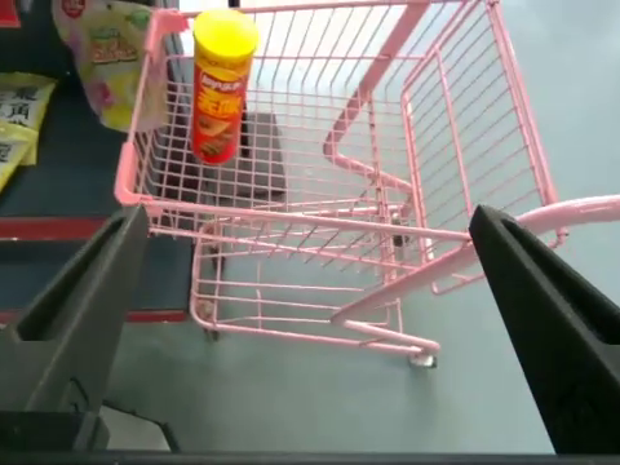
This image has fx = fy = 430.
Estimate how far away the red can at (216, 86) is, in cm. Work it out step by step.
Physical span ≈ 5.9 cm
Endpoints: (194, 86), (246, 87)
Apparent span = √((246 - 194)² + (87 - 86)²) = 52 px
Depth = focal length · physical span / apparent span = 430 · 5.9 / 52 = 48.8 cm
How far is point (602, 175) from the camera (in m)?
1.383
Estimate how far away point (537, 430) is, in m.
1.064
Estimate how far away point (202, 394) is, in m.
1.046
